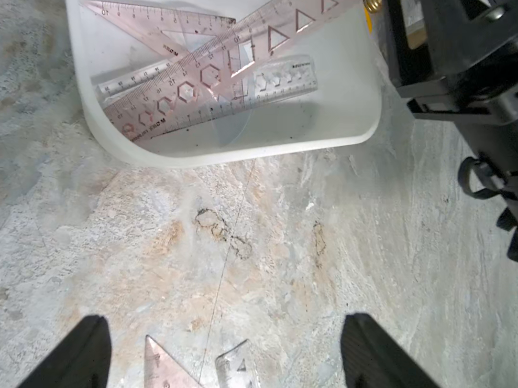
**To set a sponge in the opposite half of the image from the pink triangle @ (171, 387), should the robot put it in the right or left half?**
right

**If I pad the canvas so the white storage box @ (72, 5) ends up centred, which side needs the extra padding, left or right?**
left

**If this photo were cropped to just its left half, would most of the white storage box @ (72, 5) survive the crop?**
yes

